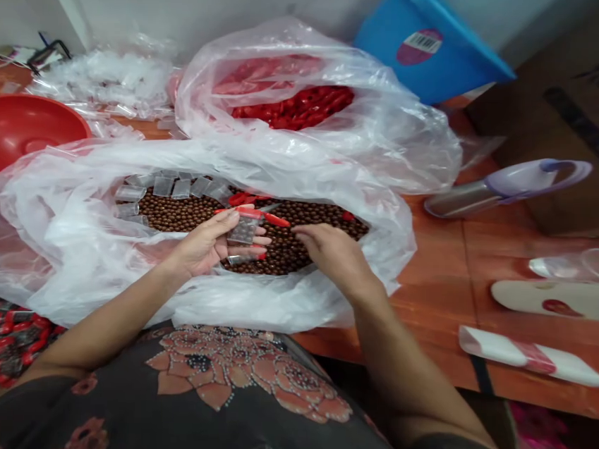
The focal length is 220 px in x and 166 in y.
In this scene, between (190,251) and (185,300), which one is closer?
(190,251)

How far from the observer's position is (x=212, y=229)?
10.06 inches

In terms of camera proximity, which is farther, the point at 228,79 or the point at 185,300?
the point at 228,79

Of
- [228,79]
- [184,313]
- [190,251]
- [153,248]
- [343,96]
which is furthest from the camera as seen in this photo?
[343,96]

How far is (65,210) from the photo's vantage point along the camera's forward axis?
0.242 meters

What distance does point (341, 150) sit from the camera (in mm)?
470

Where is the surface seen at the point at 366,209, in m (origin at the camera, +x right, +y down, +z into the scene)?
(0.087, -0.028, 0.397)

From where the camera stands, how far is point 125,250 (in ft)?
1.004

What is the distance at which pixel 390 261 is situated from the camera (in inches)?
16.50

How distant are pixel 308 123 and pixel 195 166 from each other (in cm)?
34.5

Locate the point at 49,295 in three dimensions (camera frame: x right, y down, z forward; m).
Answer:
(-0.345, 0.140, 0.208)

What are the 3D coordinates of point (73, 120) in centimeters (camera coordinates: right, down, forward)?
(-47.7, -31.2, 33.9)

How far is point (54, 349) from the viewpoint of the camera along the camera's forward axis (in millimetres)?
165

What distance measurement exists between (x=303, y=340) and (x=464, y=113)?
829mm

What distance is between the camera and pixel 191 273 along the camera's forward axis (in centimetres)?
24.8

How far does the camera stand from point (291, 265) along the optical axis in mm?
423

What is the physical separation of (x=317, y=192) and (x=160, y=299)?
0.981 ft

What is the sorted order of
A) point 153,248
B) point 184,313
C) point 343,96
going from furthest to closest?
point 343,96, point 153,248, point 184,313

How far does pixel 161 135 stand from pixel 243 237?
1.501 ft

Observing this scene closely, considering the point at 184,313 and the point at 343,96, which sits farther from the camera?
the point at 343,96

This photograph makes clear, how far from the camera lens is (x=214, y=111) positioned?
390 millimetres

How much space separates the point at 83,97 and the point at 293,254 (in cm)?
77.6

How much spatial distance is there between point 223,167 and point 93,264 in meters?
0.302
